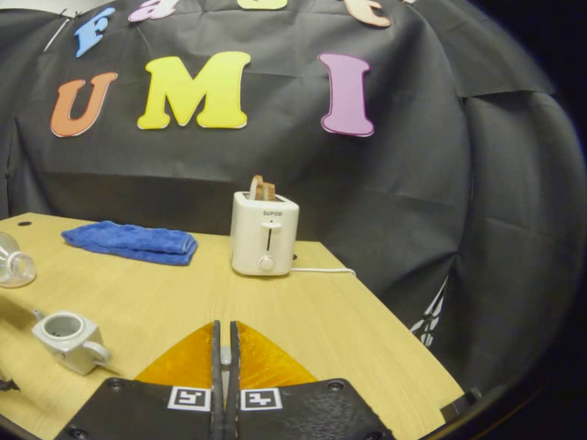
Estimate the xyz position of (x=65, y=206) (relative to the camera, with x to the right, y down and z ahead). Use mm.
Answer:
(-784, -57, 555)

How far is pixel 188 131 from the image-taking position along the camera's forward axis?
599 mm

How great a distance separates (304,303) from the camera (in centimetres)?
39.7

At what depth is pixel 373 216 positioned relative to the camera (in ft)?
2.312

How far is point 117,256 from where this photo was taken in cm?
42.0

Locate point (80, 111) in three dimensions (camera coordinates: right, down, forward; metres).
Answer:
(-0.702, -0.451, 0.500)

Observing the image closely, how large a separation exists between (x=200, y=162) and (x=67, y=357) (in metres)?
0.619

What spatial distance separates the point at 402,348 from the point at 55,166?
1.111m

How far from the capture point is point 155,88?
1.810 ft

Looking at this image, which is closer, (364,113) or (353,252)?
(364,113)

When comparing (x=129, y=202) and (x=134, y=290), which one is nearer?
(x=134, y=290)

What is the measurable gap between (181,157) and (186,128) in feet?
0.328

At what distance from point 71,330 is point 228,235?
562 millimetres

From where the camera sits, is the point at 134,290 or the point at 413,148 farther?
the point at 413,148

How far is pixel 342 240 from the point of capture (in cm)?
72.9

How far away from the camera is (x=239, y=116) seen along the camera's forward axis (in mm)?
604

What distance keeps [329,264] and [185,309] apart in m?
0.381

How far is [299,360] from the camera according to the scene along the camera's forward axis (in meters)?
0.251

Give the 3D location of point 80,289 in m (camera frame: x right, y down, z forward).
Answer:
(-0.341, 0.138, 0.262)

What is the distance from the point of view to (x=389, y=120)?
0.634 meters

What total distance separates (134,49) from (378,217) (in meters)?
1.062
